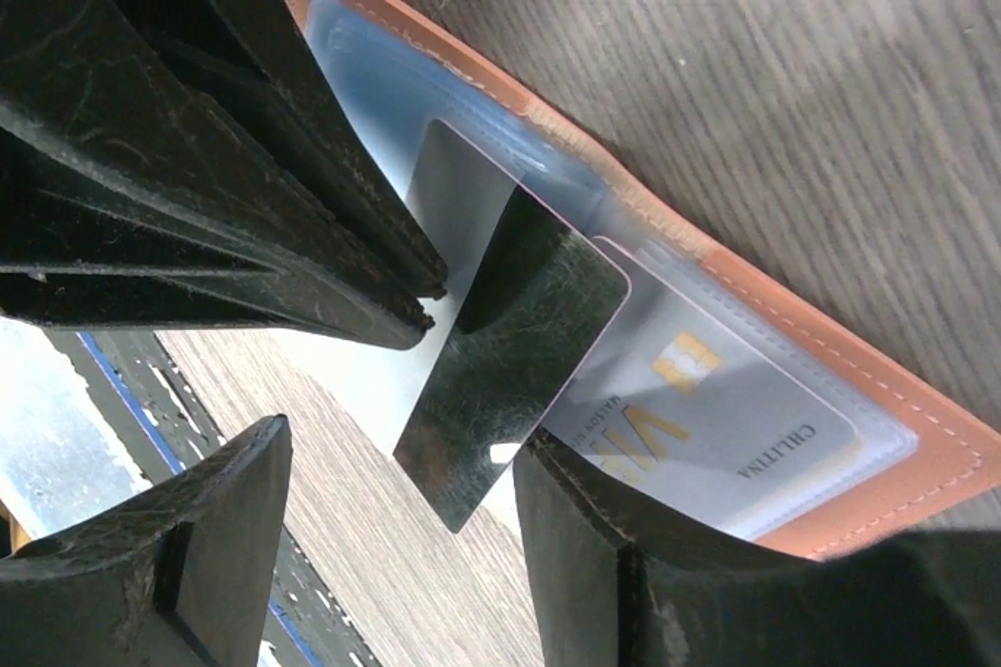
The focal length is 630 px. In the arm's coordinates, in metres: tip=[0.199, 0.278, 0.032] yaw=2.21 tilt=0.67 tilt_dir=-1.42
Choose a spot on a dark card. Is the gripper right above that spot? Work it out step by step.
Dark card: at (517, 365)
Going straight down, the gripper lands at: (423, 413)
Gap right in the picture: about 0.024 m
Gap up in the picture: about 0.024 m
Picture right, in the arm's axes = (cos(yaw), sin(yaw)) = (cos(2.21), sin(2.21)) = (-0.597, 0.803)
Picture up, in the arm's axes = (-sin(yaw), cos(yaw)) = (-0.803, -0.597)
Move = gap right * picture right + gap up * picture up = 0.024 * (-0.597, 0.803) + 0.024 * (-0.803, -0.597) = (-0.034, 0.005) m
Goal = tip + move = (0.199, 0.278) + (-0.034, 0.005) = (0.165, 0.283) m
Length of the move = sqrt((-0.034)^2 + 0.005^2) = 0.034 m
Lined up (within 0.02 m)? 0.034 >= 0.02, so no
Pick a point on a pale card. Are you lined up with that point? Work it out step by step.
Pale card: at (706, 416)
Going straight down, the gripper lands at: (423, 413)
Gap right in the picture: about 0.061 m
Gap up in the picture: about 0.025 m
Picture right, in the arm's axes = (cos(yaw), sin(yaw)) = (cos(2.21), sin(2.21)) = (-0.597, 0.803)
Picture up, in the arm's axes = (-sin(yaw), cos(yaw)) = (-0.803, -0.597)
Move = gap right * picture right + gap up * picture up = 0.061 * (-0.597, 0.803) + 0.025 * (-0.803, -0.597) = (-0.056, 0.034) m
Goal = tip + move = (0.199, 0.278) + (-0.056, 0.034) = (0.143, 0.312) m
Length of the move = sqrt((-0.056)^2 + 0.034^2) = 0.066 m
Lined up (within 0.02 m)? 0.066 >= 0.02, so no
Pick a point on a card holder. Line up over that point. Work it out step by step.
Card holder: at (911, 423)
Going straight down, the gripper lands at: (423, 413)
Gap right in the picture: about 0.090 m
Gap up in the picture: about 0.032 m
Picture right, in the arm's axes = (cos(yaw), sin(yaw)) = (cos(2.21), sin(2.21)) = (-0.597, 0.803)
Picture up, in the arm's axes = (-sin(yaw), cos(yaw)) = (-0.803, -0.597)
Move = gap right * picture right + gap up * picture up = 0.090 * (-0.597, 0.803) + 0.032 * (-0.803, -0.597) = (-0.079, 0.053) m
Goal = tip + move = (0.199, 0.278) + (-0.079, 0.053) = (0.120, 0.331) m
Length of the move = sqrt((-0.079)^2 + 0.053^2) = 0.095 m
Already lined up (within 0.02 m)? 0.095 >= 0.02, so no
